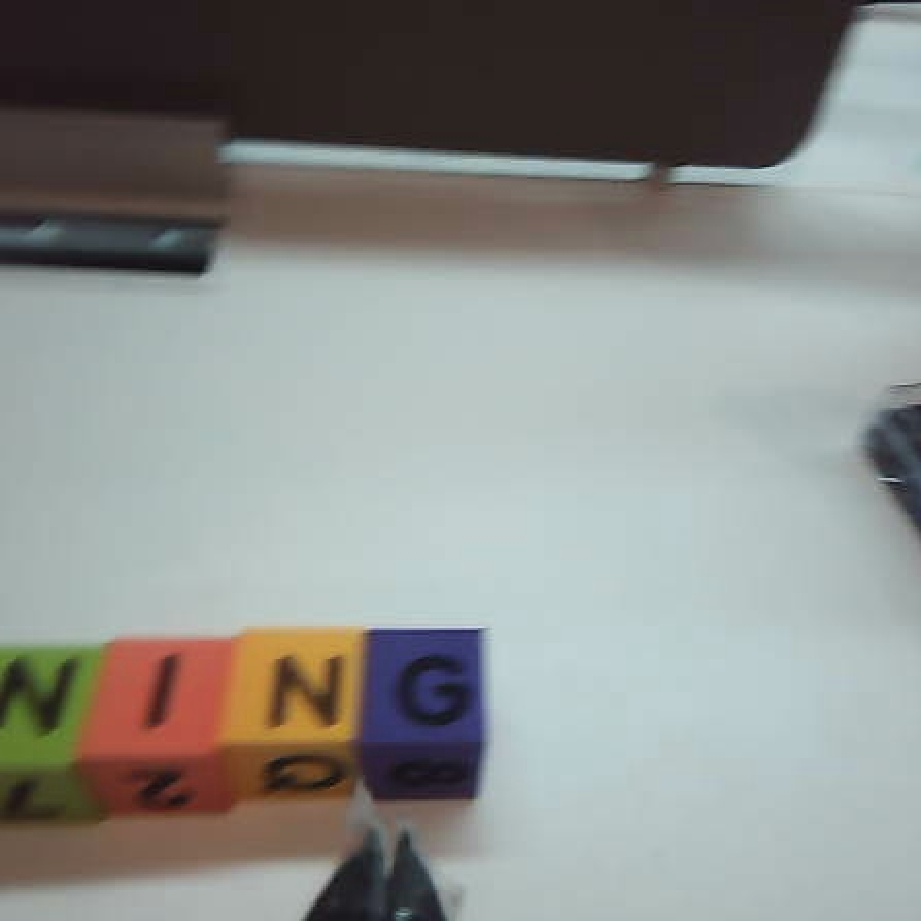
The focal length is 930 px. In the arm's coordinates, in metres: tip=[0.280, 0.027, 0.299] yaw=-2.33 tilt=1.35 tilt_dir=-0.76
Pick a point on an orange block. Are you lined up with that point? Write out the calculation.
Orange block: pixel (295, 689)
Going straight down, the gripper lands: below the image
Gap right in the image ~ -0.057 m
Gap up in the image ~ 0.166 m
Image right, in the arm's axes = (cos(yaw), sin(yaw)) = (cos(-2.33), sin(-2.33)) = (-0.688, -0.725)
Image up, in the arm's axes = (-sin(yaw), cos(yaw)) = (0.725, -0.688)
Move = gap right * image right + gap up * image up = -0.057 * (-0.688, -0.725) + 0.166 * (0.725, -0.688) = (0.160, -0.073) m
Goal = tip + move = (0.280, 0.027) + (0.160, -0.073) = (0.440, -0.046) m
Length of the move = sqrt(0.160**2 + (-0.073)**2) = 0.176 m
Lined up (within 0.02 m)? 0.176 >= 0.02, so no
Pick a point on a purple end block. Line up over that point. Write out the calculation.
Purple end block: pixel (423, 689)
Going straight down, the gripper lands: below the image
Gap right in the image ~ -0.006 m
Gap up in the image ~ 0.169 m
Image right, in the arm's axes = (cos(yaw), sin(yaw)) = (cos(-2.33), sin(-2.33)) = (-0.688, -0.725)
Image up, in the arm's axes = (-sin(yaw), cos(yaw)) = (0.725, -0.688)
Move = gap right * image right + gap up * image up = -0.006 * (-0.688, -0.725) + 0.169 * (0.725, -0.688) = (0.127, -0.112) m
Goal = tip + move = (0.280, 0.027) + (0.127, -0.112) = (0.407, -0.085) m
Length of the move = sqrt(0.127**2 + (-0.112)**2) = 0.169 m
Lined up before the move (within 0.02 m)? 0.169 >= 0.02, so no
